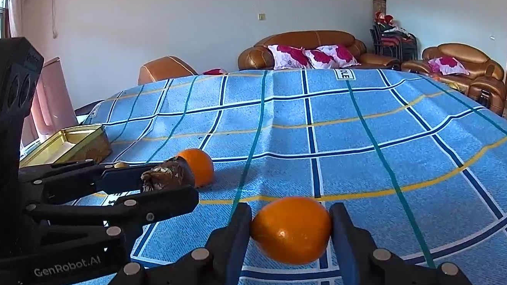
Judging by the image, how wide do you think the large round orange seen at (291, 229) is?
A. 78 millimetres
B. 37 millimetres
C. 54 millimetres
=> B.
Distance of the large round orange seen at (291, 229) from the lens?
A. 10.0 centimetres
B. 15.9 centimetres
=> A.
